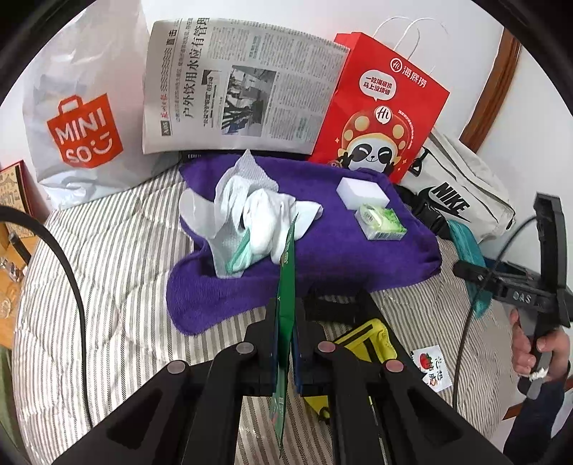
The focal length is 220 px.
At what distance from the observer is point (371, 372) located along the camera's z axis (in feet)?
0.22

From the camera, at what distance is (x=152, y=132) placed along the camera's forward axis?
185mm

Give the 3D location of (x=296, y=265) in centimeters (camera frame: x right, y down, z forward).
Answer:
(1.5, 2.0, 24.5)

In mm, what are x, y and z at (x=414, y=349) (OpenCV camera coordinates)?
(162, 125, 213)

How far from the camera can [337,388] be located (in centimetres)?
5.5

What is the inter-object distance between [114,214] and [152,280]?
12.3cm

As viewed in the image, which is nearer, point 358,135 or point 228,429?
point 228,429

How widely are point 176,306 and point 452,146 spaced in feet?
1.81

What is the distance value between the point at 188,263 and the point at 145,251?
3.22 inches

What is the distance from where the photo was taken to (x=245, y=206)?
213 mm

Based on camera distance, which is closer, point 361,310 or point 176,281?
point 176,281

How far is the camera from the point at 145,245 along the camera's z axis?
0.21m

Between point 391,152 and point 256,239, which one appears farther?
point 391,152

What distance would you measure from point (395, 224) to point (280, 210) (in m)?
0.20

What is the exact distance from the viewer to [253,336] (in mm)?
85

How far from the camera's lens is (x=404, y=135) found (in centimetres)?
32.8

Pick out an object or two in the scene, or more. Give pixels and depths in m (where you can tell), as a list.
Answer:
- thin green packet (287,279): 0.111 m
- small strawberry card (432,363): 0.200 m
- Miniso bag (82,122)
- striped bedcover (118,272): 0.184 m
- white sponge block (362,191): 0.329 m
- green tissue pack (381,222): 0.299 m

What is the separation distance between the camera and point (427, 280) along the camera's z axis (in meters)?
0.29
